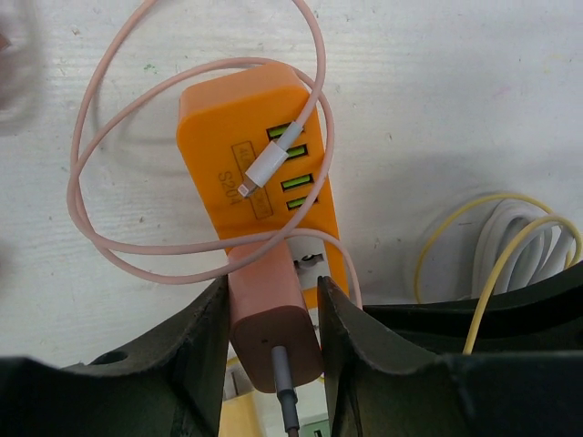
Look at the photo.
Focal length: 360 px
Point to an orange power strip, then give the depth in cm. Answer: (239, 119), 12 cm
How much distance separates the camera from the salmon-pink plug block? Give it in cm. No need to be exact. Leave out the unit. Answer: 11
